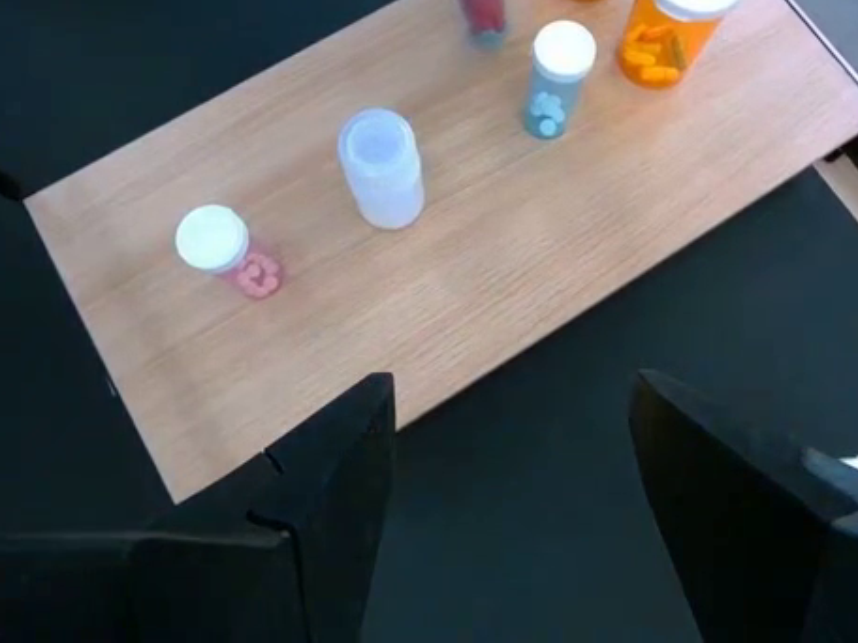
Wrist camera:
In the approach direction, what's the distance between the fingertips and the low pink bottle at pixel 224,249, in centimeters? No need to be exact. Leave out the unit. 13
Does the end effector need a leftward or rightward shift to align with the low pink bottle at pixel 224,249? left
